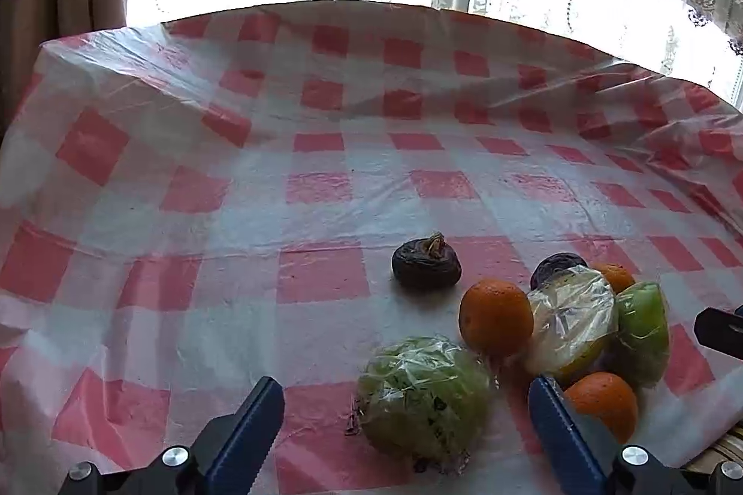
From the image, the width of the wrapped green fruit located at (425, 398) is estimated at 5.6 cm.
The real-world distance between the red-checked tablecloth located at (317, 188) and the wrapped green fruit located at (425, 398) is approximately 22.8 cm.
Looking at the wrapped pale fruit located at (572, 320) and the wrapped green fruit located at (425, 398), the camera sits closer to the wrapped green fruit.
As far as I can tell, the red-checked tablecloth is 30.4 cm from the camera.
